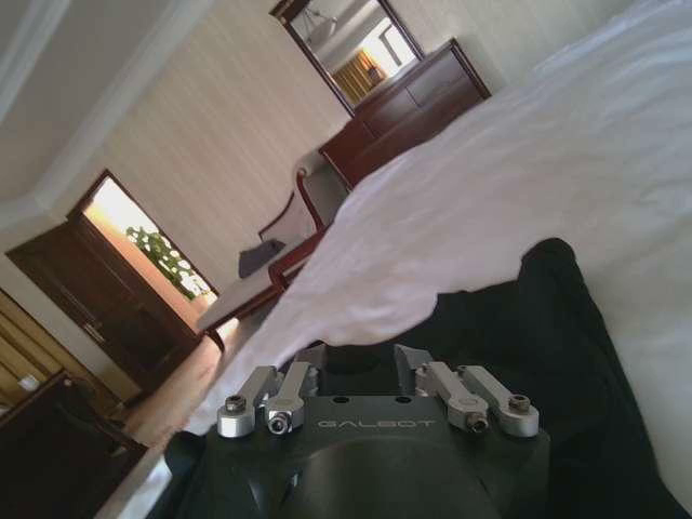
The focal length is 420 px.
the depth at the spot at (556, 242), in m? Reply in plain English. From where the picture was taken, the spot at (556, 242) is about 0.34 m away.
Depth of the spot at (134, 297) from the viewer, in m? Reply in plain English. Looking through the camera, the spot at (134, 297) is about 4.41 m away.
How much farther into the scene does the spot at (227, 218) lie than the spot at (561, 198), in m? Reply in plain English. The distance from the camera to the spot at (227, 218) minus the distance to the spot at (561, 198) comes out to 3.49 m.
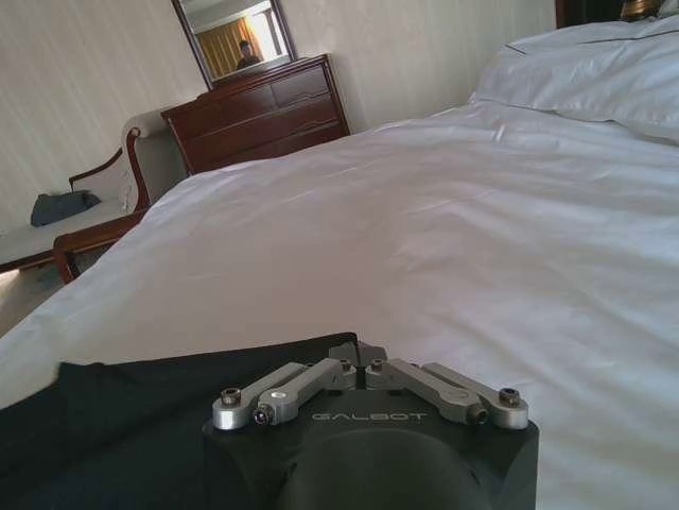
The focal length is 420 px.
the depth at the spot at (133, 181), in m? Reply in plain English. From where the picture was taken, the spot at (133, 181) is about 2.60 m away.
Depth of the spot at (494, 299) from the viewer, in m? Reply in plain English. Looking through the camera, the spot at (494, 299) is about 0.39 m away.
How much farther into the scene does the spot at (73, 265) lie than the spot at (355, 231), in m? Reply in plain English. The distance from the camera to the spot at (73, 265) minus the distance to the spot at (355, 231) comes out to 0.89 m.
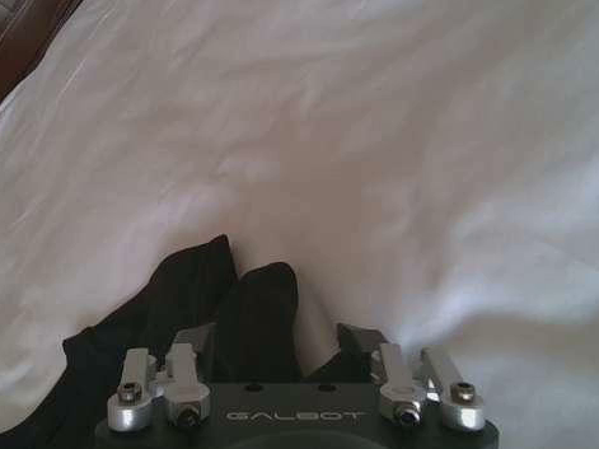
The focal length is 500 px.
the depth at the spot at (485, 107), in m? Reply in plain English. From where the picture was taken, the spot at (485, 107) is about 0.24 m away.
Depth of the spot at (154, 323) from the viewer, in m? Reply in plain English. Looking through the camera, the spot at (154, 323) is about 0.32 m away.
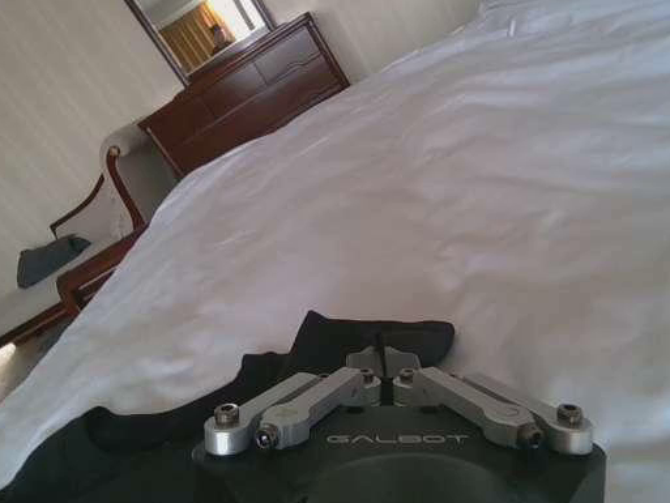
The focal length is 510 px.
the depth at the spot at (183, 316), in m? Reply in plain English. From where the picture was taken, the spot at (183, 316) is about 0.59 m away.
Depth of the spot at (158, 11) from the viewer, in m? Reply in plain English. Looking through the camera, the spot at (158, 11) is about 2.95 m away.
